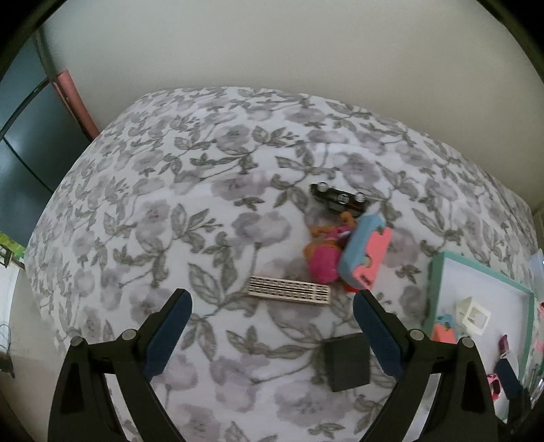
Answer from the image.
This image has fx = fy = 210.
Comparing closeness to the camera, which of these claims is accurate: the black toy car is nearer or the black cube at pixel (347, 362) is nearer?
Answer:
the black cube is nearer
Dragging both straight at the camera, does the black toy car reach it before the black cube at pixel (347, 362)?
Answer:
no
If the robot collected items in top-down order as shown in the photo, which of the black toy car or the flat beige comb-like strip would be collected earlier?
Answer:
the black toy car
